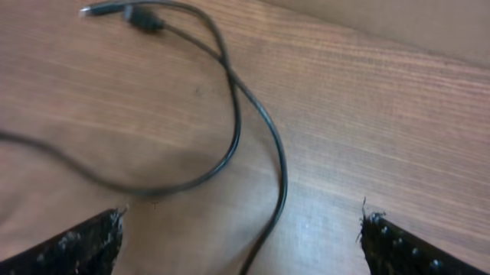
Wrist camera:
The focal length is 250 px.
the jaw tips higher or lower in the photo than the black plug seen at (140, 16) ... lower
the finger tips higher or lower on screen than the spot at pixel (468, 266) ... higher
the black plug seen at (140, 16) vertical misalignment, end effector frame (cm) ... up 7.3
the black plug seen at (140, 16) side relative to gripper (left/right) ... left
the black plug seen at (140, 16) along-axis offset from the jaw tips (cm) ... 18.2
